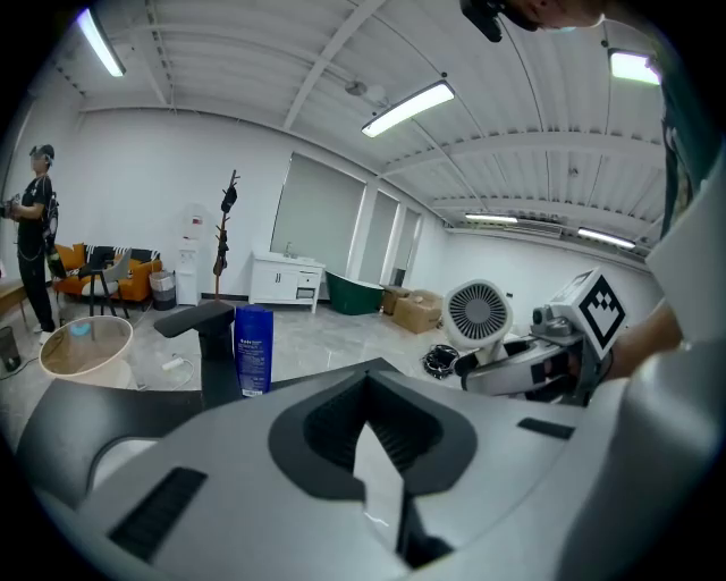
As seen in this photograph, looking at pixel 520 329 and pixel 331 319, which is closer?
pixel 331 319

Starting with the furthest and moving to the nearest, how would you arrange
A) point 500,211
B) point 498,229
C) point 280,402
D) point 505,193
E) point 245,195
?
point 498,229 → point 500,211 → point 505,193 → point 245,195 → point 280,402

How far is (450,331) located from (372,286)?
108.71 inches

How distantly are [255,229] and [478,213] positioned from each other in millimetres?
4128

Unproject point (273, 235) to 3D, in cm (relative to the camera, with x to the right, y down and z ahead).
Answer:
(-134.1, -82.9, 232.0)

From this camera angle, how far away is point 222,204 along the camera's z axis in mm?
1342

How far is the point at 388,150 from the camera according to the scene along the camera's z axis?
7.321ft

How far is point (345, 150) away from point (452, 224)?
139.91 inches

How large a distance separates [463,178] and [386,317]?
8.596 feet

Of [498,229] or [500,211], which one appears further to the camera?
[498,229]

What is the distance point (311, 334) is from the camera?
1.915 meters

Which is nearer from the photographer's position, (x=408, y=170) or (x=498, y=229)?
(x=408, y=170)

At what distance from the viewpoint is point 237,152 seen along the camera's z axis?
1614 mm

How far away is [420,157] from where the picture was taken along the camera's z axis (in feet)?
6.864

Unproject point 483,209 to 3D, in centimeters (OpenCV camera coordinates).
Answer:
(235.8, -160.5, 277.3)

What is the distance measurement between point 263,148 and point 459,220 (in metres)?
4.912

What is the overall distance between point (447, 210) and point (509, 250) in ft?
6.109

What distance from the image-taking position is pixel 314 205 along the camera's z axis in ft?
8.313

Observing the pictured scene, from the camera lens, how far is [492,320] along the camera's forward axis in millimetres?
143

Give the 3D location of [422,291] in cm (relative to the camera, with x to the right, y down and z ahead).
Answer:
(106.4, 0.4, 300.1)

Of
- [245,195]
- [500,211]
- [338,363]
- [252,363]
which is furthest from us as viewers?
[500,211]

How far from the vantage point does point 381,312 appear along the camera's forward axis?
317.6 centimetres

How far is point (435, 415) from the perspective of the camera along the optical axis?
2.41 inches
